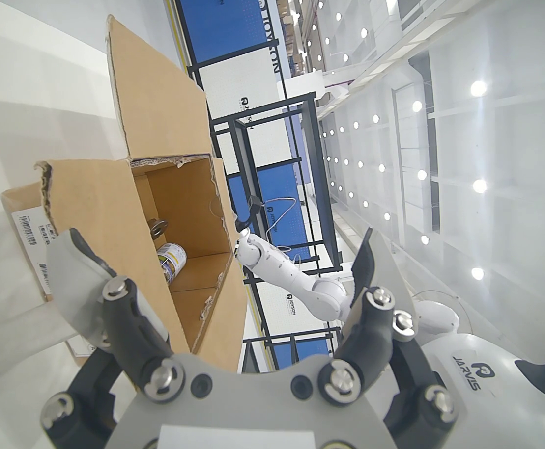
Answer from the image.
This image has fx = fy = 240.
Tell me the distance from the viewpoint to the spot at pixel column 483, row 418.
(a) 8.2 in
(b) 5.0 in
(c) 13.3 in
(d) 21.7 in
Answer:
(c) 13.3 in
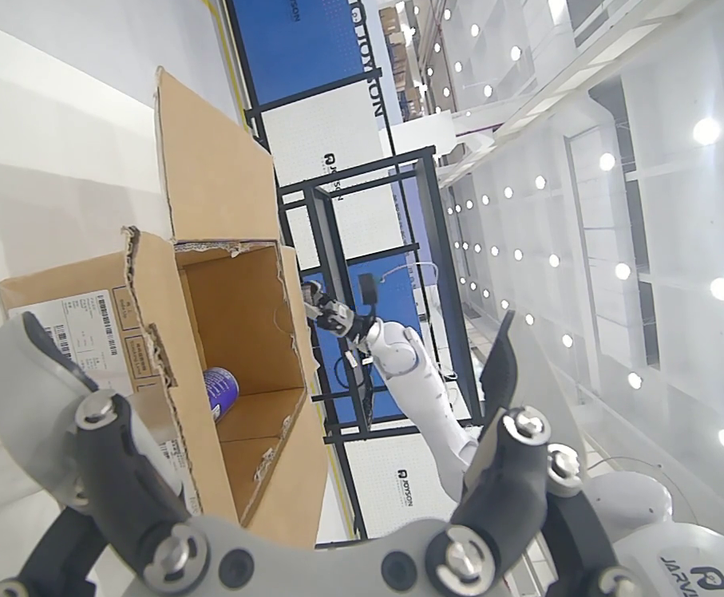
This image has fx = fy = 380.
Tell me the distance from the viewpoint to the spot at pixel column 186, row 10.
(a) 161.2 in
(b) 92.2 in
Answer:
(b) 92.2 in
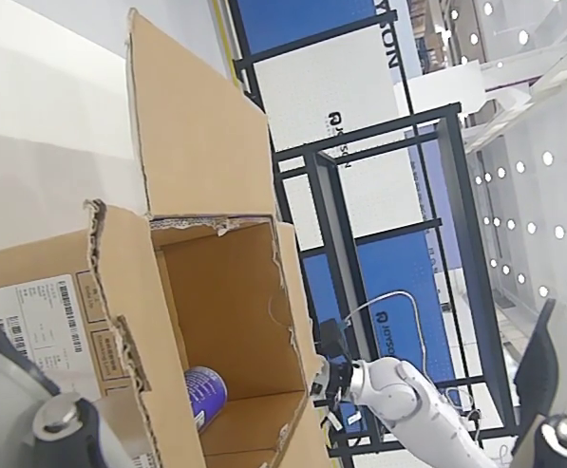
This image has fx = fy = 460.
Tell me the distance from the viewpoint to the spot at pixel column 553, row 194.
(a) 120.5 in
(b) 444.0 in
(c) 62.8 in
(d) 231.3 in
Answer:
(d) 231.3 in
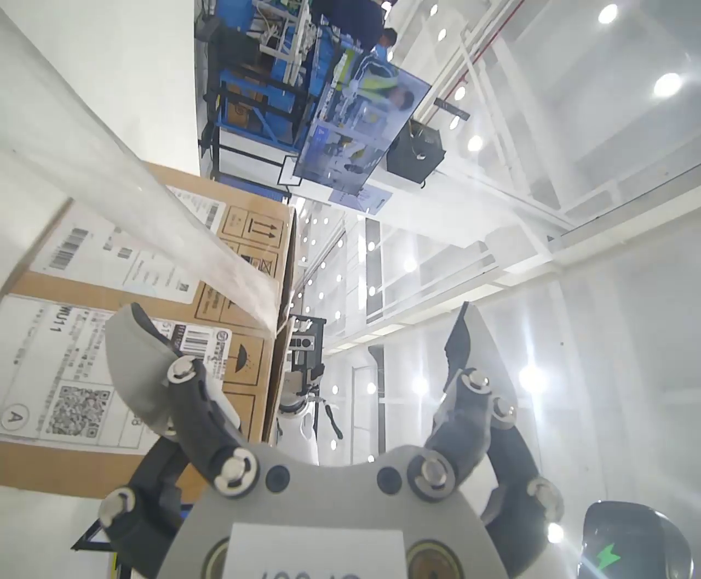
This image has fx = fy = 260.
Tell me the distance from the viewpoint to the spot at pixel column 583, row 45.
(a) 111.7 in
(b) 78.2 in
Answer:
(a) 111.7 in
